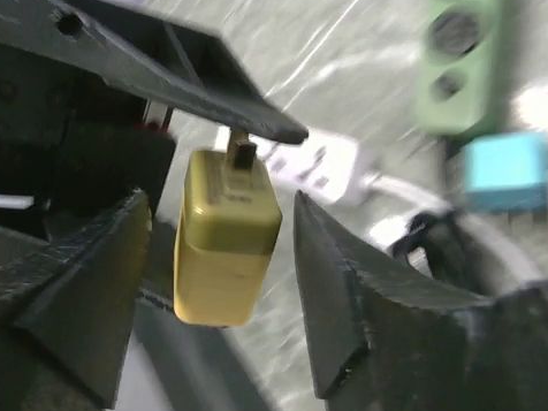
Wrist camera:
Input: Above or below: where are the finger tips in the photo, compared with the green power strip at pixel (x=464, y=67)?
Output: Below.
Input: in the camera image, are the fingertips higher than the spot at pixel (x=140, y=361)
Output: Yes.
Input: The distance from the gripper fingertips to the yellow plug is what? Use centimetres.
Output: Roughly 2.4 cm.
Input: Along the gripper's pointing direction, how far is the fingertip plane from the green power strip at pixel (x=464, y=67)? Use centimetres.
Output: Roughly 14.3 cm.
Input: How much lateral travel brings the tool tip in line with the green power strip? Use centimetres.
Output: Right: 15.1 cm.
